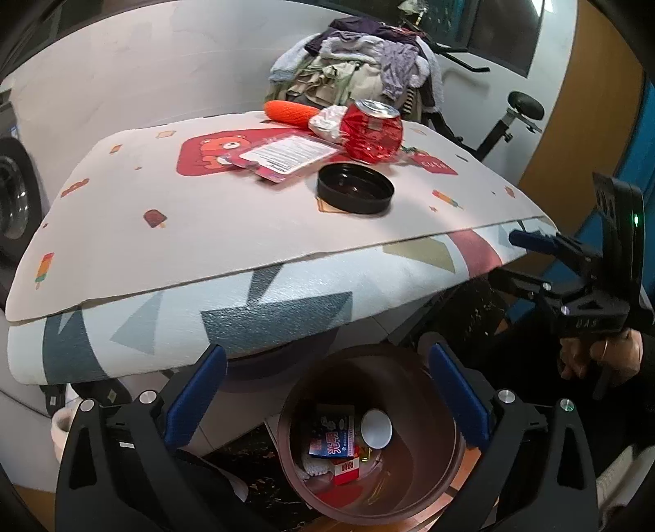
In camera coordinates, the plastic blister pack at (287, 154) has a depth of 319 millimetres.
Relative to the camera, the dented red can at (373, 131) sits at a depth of 323 millimetres.
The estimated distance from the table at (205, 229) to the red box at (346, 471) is 483 millimetres.
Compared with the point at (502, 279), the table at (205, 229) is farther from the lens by 65 millimetres.
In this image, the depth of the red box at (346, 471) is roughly 378 millimetres.
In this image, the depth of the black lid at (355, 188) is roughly 296 millimetres.
